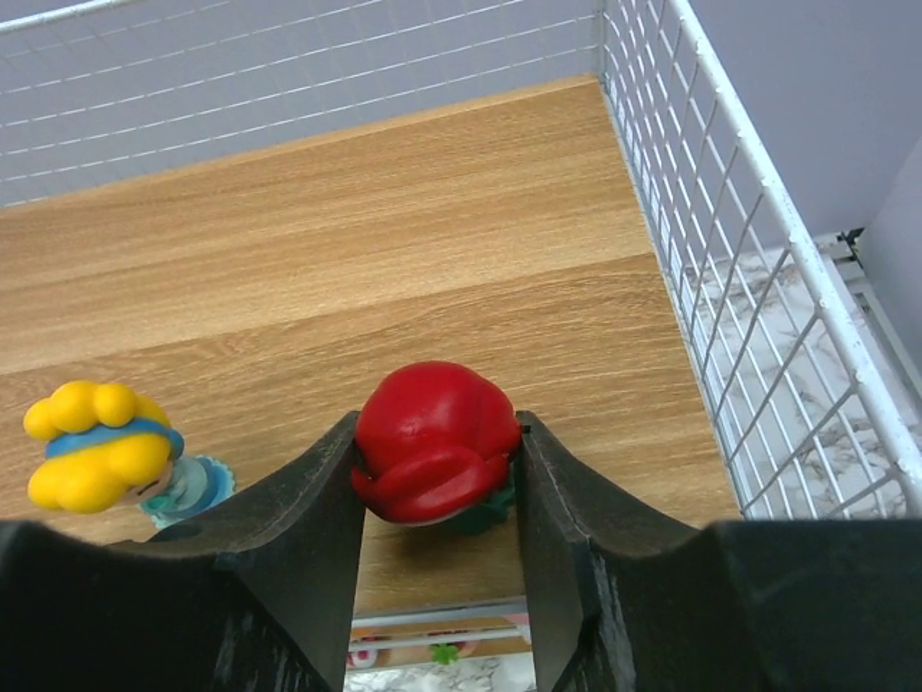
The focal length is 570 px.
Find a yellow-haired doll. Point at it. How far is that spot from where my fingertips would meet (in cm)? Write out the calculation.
Where the fingertips would meet: pixel (441, 424), depth ≈ 14.9 cm
Yellow-haired doll: pixel (113, 453), depth ≈ 12.6 cm
Forward = object depth - fingertip depth = 12.6 - 14.9 = -2.3 cm
Right of the fingertips ≈ -7.3 cm
Down from the fingertips ≈ 0.4 cm
Straight-line distance = sqrt(forward^2 + right^2 + down^2) = sqrt((-2.3)^2 + (-7.3)^2 + 0.4^2) = 7.7 cm
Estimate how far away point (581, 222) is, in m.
0.189
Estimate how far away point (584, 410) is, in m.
0.157
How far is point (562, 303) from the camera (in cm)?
17.5
